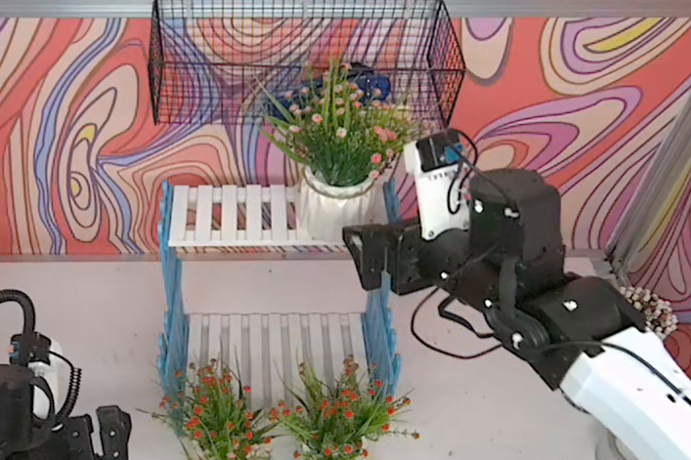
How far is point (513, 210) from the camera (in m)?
0.543
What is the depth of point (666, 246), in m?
1.146
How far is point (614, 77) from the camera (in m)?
1.021
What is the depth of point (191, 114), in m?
1.064
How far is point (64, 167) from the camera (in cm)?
112.9
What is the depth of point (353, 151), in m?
0.761
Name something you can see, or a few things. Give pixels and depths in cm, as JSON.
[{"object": "blue stapler in basket", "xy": [370, 84], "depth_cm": 87.2}]
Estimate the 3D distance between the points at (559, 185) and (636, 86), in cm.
18.4
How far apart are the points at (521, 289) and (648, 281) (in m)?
0.780
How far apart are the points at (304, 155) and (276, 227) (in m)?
0.114
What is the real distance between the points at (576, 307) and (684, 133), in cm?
71.5
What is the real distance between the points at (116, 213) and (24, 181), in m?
0.153
